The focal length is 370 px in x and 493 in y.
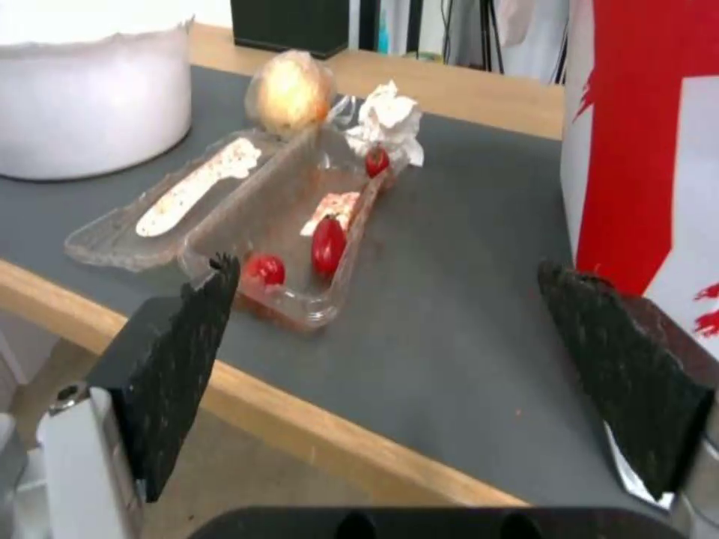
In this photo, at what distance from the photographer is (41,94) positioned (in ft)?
0.940

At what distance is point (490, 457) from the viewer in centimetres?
17.9

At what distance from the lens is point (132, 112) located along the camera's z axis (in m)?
0.330

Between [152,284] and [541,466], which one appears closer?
[541,466]

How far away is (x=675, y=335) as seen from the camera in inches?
3.22

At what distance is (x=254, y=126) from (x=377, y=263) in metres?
0.232

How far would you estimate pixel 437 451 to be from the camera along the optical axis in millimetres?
181

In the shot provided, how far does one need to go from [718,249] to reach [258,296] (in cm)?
20.4

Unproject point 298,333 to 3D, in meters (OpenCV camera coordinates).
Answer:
(-0.039, 0.031, 0.231)

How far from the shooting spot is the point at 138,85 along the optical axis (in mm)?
324

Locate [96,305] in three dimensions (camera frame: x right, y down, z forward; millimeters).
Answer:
(-174, 19, 240)

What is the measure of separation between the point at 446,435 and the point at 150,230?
243 mm

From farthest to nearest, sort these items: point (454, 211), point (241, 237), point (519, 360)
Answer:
point (454, 211)
point (241, 237)
point (519, 360)

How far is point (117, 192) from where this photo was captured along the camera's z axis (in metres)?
0.326

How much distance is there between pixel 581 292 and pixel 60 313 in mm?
296

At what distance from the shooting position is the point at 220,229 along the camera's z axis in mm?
250

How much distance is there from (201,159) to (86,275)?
0.146m

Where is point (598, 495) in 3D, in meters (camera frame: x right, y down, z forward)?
(0.112, 0.080, 0.168)

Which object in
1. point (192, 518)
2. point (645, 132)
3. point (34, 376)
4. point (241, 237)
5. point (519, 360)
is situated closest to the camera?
point (645, 132)

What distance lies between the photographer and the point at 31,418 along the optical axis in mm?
1001

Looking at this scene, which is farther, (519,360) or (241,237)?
(241,237)

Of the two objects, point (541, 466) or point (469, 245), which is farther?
point (469, 245)

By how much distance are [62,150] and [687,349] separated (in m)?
0.416
